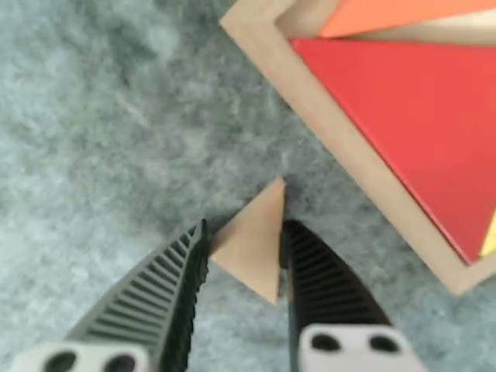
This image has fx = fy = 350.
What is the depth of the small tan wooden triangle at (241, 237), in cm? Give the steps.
Actual span ~ 2.1 cm
Endpoints: (214, 235), (279, 240)
Apparent span = sqrt((279 - 214)**2 + (240 - 235)**2) = 65 px
Distance = focal length * actual span / apparent span = 350 * 2.1 / 65 = 11.3 cm
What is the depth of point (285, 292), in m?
0.126
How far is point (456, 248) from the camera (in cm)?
11.1
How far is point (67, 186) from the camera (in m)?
0.110
